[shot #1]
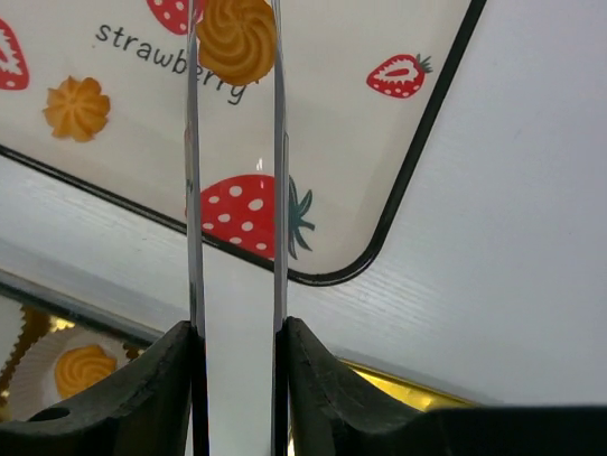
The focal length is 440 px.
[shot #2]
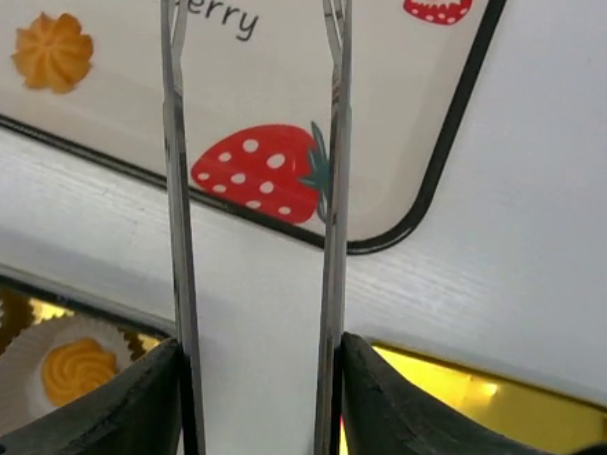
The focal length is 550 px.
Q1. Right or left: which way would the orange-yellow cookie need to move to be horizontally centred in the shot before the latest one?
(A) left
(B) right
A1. B

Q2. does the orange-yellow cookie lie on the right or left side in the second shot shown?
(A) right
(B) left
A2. B

